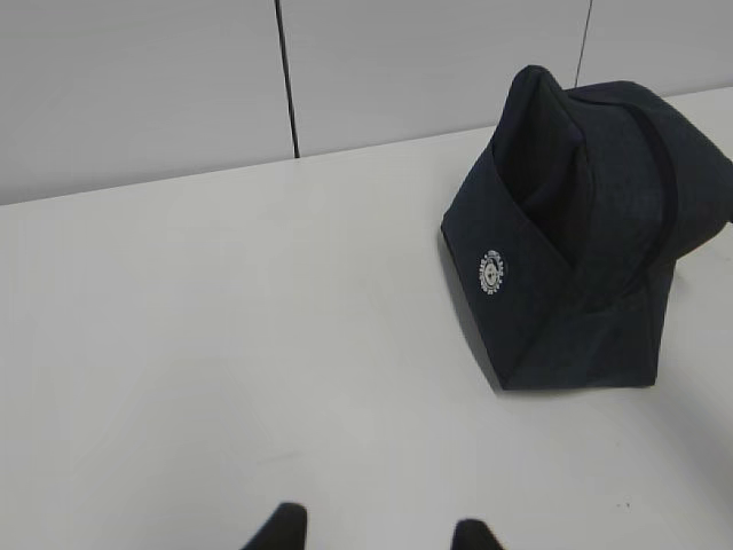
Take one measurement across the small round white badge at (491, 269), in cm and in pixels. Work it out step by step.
Actual size ≈ 3.5 cm
Opposite edges: (491, 250), (491, 295)
Size in pixels = 295 − 250 = 45 px
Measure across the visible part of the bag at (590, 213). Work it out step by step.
Actual size ≈ 24.6 cm
Opposite edges: (504, 391), (650, 91)
Size in pixels = √((650 − 504)² + (391 − 91)²) = 334 px
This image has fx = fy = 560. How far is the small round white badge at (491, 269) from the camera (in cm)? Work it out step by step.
Depth = focal length × actual size / size in pixels = 560 × 3.5 / 45 = 43.6 cm
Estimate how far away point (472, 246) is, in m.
0.476
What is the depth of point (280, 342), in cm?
47.4
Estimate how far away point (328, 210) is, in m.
0.611
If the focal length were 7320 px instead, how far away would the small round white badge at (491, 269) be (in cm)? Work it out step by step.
Depth = focal length × actual size / size in pixels = 7320 × 3.5 / 45 = 569.3 cm
